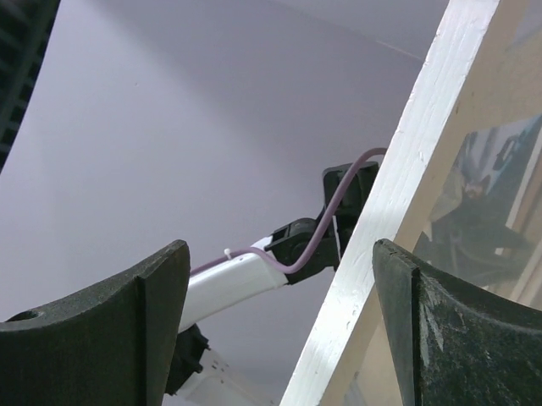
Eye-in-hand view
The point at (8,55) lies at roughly 2.106 metres from the camera.
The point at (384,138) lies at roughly 0.832 metres from the camera.
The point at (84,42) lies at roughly 0.828 metres from the camera.
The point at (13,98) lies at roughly 2.195 metres from the camera.
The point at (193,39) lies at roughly 0.835 metres from the camera.
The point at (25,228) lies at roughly 0.825 metres from the camera.
